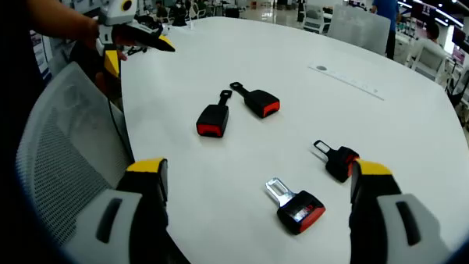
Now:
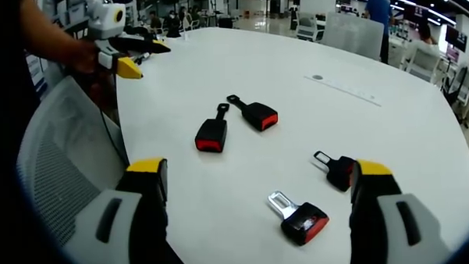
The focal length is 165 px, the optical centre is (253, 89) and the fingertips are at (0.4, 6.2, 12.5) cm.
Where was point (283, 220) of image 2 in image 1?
[279, 208]
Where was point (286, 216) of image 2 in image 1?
[282, 204]
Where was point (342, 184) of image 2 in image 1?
[340, 175]
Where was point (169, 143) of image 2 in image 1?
[171, 127]
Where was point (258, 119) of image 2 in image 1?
[260, 106]
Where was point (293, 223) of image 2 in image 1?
[288, 211]
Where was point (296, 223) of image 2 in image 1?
[292, 211]
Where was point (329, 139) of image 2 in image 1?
[330, 129]
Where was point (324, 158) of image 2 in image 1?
[323, 148]
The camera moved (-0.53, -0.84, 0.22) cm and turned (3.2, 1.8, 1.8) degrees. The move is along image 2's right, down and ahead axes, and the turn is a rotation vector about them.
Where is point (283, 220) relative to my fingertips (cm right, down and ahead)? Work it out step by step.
Match in image 1: (279, 208)
Lens distortion: too large to triangulate
Estimated depth ≈ 15.1 cm
Right of the camera ≈ 3.7 cm
Down from the camera ≈ 16.1 cm
Offset = (right, down, depth) - fingertips = (3.7, 16.1, 15.1) - (0.4, 6.2, 12.5) = (3.3, 9.9, 2.6) cm
Between the fingers? no
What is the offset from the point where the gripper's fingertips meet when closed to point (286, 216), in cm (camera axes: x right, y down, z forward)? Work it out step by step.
Match in image 1: (282, 204)
Lens distortion: too large to triangulate
Estimated depth ≈ 16.2 cm
Right of the camera ≈ 4.3 cm
Down from the camera ≈ 16.5 cm
Offset = (right, down, depth) - fingertips = (4.3, 16.5, 16.2) - (0.4, 6.2, 12.5) = (3.9, 10.3, 3.7) cm
Between the fingers? no
